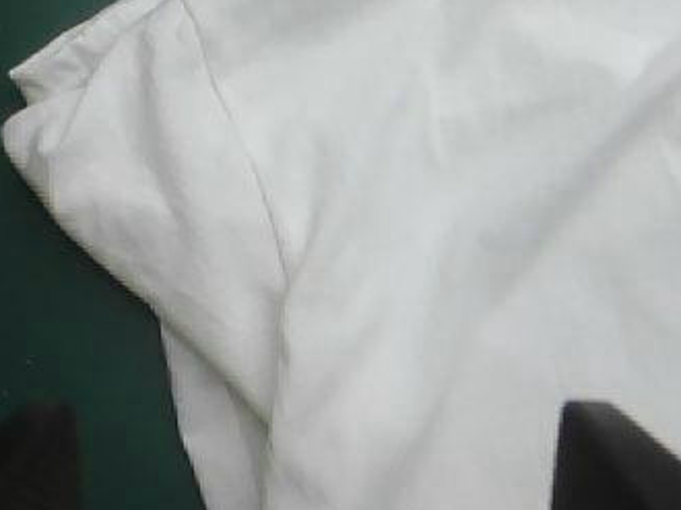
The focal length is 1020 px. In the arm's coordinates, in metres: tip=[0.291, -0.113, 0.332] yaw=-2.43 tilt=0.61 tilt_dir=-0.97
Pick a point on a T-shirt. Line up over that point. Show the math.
T-shirt: at (593, 172)
Going straight down, the gripper lands at: (271, 468)
Offset right in the image ≈ 0.126 m
Offset up in the image ≈ 0.108 m
Image right, in the arm's axes = (cos(yaw), sin(yaw)) = (cos(-2.43), sin(-2.43)) = (-0.757, -0.653)
Image up, in the arm's axes = (-sin(yaw), cos(yaw)) = (0.653, -0.757)
Move = offset right * image right + offset up * image up = 0.126 * (-0.757, -0.653) + 0.108 * (0.653, -0.757) = (-0.025, -0.164) m
Target = tip + move = (0.291, -0.113) + (-0.025, -0.164) = (0.266, -0.277) m
Distance to move = sqrt((-0.025)^2 + (-0.164)^2) = 0.166 m
Already lined up (within 0.02 m)? 0.166 >= 0.02, so no
